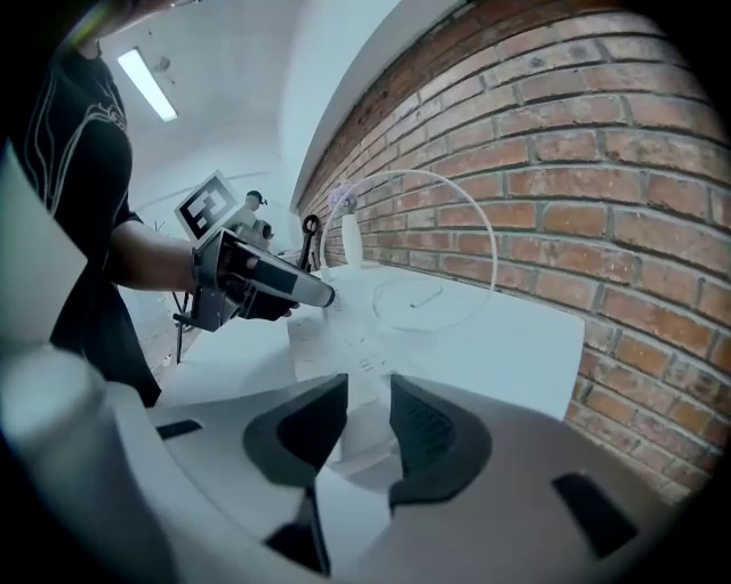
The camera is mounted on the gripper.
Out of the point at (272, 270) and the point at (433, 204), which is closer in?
The point at (272, 270).
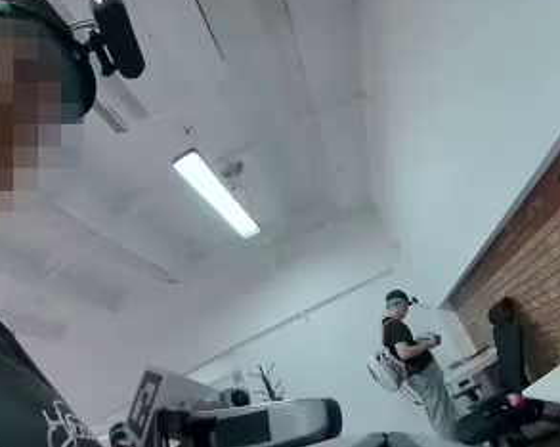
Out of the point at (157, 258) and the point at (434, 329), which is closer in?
The point at (434, 329).
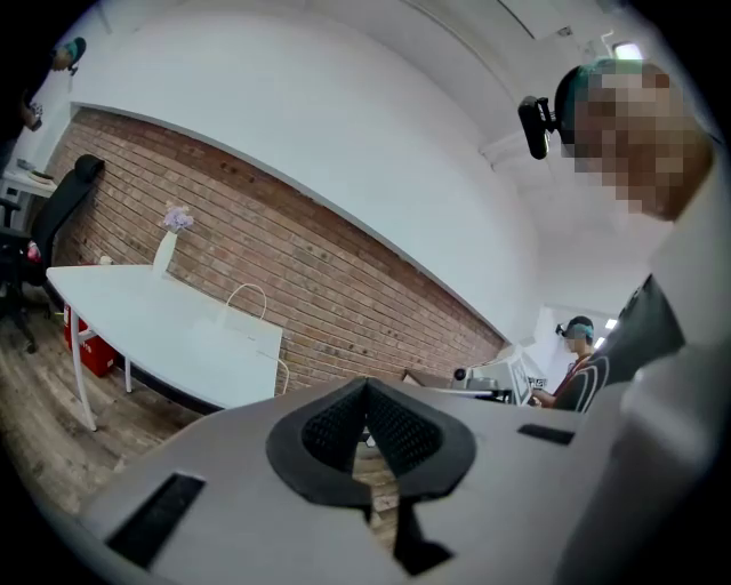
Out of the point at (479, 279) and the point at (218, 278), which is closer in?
The point at (218, 278).
